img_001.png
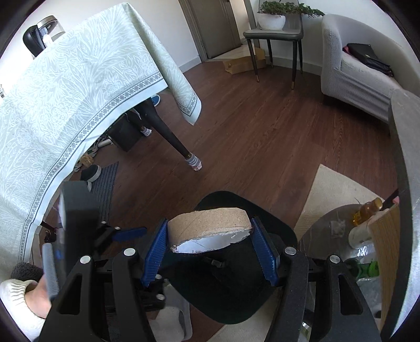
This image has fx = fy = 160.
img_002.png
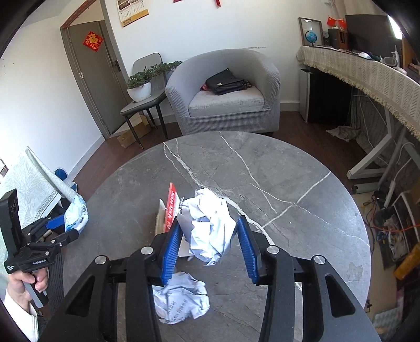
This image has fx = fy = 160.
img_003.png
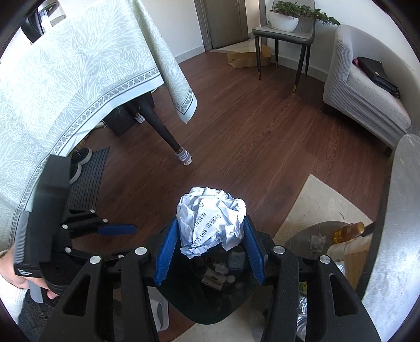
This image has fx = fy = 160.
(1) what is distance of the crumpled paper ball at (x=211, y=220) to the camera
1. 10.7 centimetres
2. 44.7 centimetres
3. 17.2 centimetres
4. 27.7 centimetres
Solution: 1.
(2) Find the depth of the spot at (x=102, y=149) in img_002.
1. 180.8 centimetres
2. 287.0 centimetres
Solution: 1.
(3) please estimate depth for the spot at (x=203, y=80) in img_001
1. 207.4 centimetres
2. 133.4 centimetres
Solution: 2.
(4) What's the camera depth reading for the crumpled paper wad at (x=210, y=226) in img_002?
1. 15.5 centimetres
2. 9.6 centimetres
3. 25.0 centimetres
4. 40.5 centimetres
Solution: 2.
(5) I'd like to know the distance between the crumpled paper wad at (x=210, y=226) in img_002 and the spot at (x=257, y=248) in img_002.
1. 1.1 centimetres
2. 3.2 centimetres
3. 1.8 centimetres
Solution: 2.
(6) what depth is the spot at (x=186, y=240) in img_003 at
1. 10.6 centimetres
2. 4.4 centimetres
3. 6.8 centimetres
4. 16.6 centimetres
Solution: 1.
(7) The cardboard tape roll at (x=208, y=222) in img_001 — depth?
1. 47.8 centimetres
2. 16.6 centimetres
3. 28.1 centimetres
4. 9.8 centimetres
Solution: 4.
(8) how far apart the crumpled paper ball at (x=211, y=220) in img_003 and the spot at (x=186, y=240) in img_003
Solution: 2.4 centimetres
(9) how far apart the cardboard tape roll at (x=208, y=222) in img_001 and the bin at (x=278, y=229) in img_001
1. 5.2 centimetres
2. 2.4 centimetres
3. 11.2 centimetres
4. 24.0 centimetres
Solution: 4.
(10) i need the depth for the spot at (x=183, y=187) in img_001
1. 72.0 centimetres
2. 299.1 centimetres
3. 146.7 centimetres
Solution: 1.
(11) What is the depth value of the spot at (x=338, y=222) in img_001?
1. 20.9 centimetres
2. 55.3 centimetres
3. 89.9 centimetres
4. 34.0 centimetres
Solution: 4.
